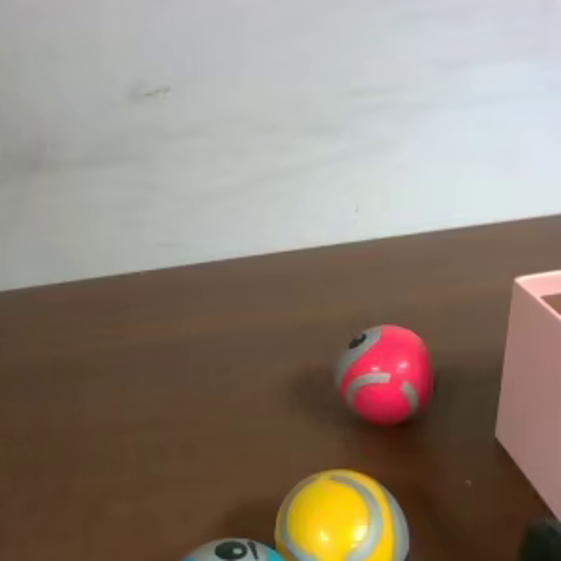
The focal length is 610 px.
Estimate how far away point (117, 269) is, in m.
0.622
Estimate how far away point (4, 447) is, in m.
0.408
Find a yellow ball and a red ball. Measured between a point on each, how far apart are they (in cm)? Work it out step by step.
Yellow ball: at (340, 518), depth ≈ 25.0 cm
Red ball: at (383, 368), depth ≈ 34.9 cm
Gap in the image plane ≈ 7.1 cm
Depth gap = 34.9 - 25.0 = 9.9 cm
Total distance = √(gap in the image plane² + depth gap²) = √(7.1² + 9.9²) = 12.2 cm
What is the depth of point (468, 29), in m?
0.534
